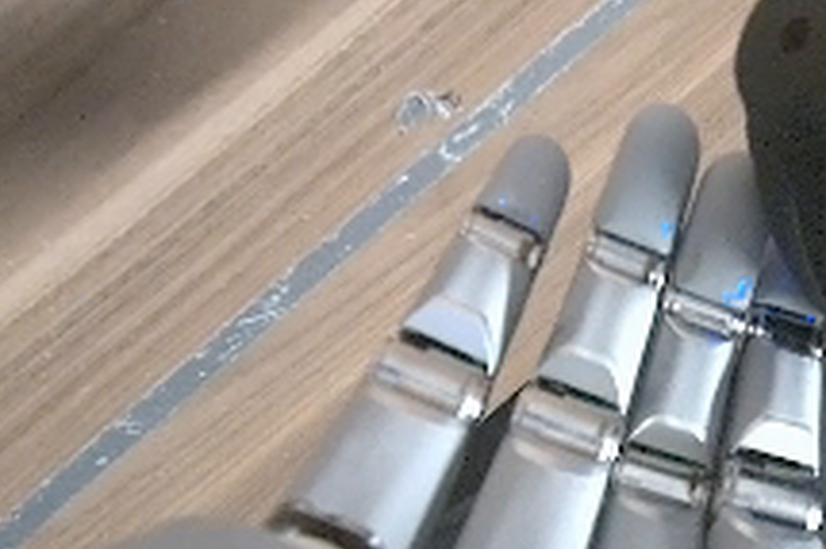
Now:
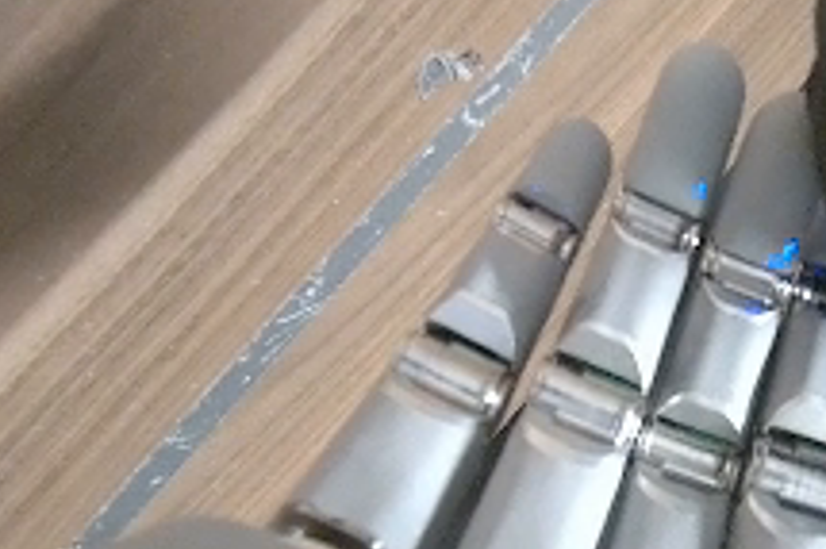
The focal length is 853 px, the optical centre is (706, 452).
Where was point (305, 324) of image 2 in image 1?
[266, 327]
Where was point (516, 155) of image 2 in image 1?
[484, 178]
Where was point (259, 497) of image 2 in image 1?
[206, 485]
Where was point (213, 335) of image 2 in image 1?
[173, 329]
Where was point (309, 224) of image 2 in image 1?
[278, 235]
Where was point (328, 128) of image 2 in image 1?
[305, 150]
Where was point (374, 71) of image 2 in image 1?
[355, 103]
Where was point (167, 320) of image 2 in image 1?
[129, 311]
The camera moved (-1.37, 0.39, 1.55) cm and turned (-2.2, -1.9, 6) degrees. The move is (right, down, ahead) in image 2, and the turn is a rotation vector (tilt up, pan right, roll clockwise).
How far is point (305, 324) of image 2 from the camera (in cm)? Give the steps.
Match in image 1: (266, 327)
Lens distortion: small, but non-square pixels can throw off triangulation
Estimated depth ≈ 30.1 cm
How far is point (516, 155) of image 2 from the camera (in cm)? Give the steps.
Match in image 1: (484, 178)
Lens distortion: small, but non-square pixels can throw off triangulation
Estimated depth ≈ 33.9 cm
